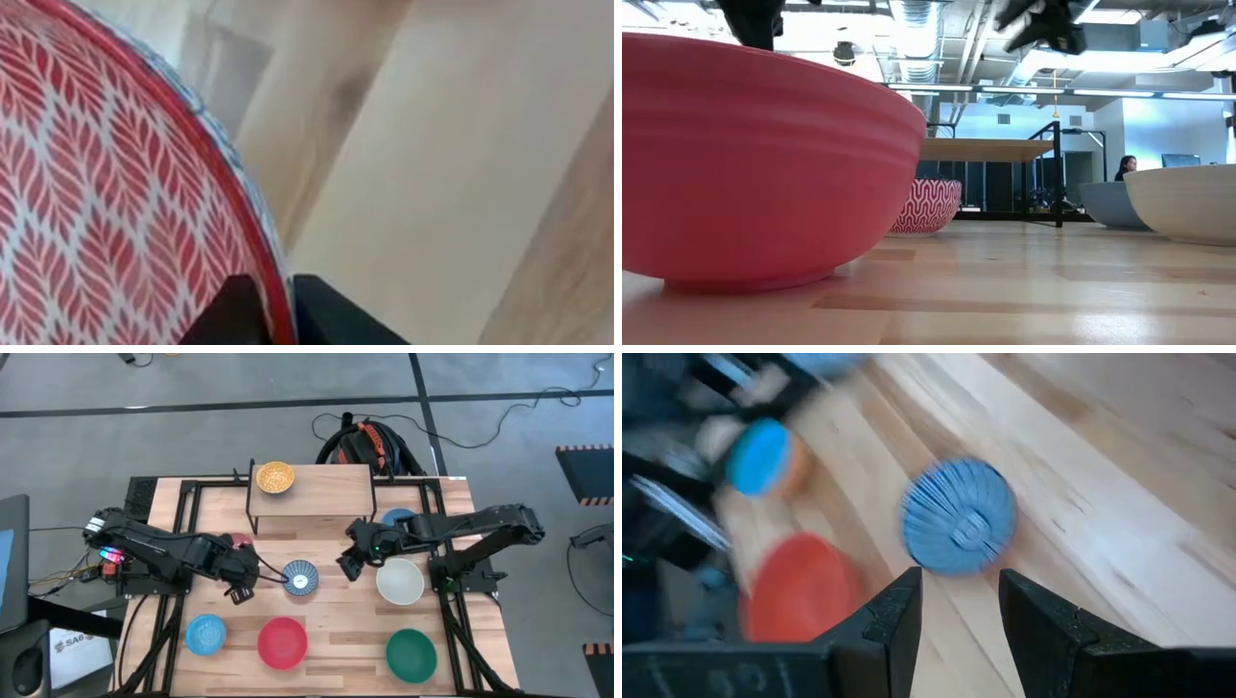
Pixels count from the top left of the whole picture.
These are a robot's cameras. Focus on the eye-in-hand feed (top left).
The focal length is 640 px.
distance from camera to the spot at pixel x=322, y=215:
31 centimetres
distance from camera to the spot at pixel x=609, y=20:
31 centimetres
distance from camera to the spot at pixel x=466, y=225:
31 centimetres
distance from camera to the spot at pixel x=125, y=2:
30 centimetres
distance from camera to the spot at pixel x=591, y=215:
31 centimetres
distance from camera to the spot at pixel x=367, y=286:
31 centimetres
